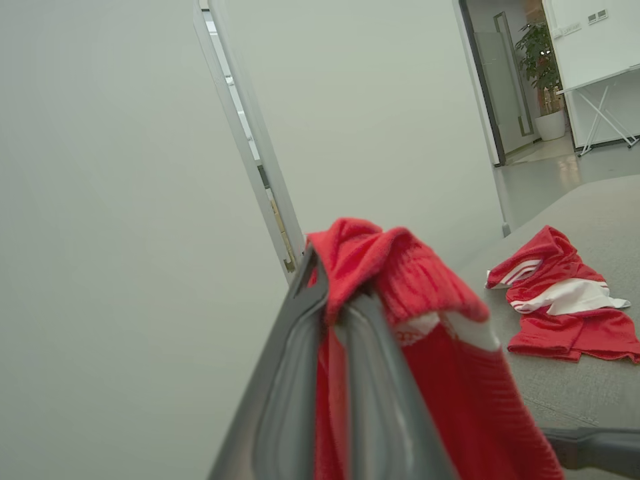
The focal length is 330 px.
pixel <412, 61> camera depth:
107.5 centimeters
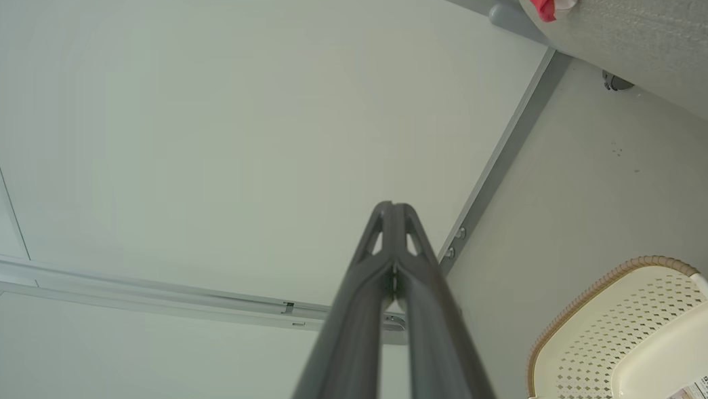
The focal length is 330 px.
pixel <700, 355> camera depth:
37.0 centimeters
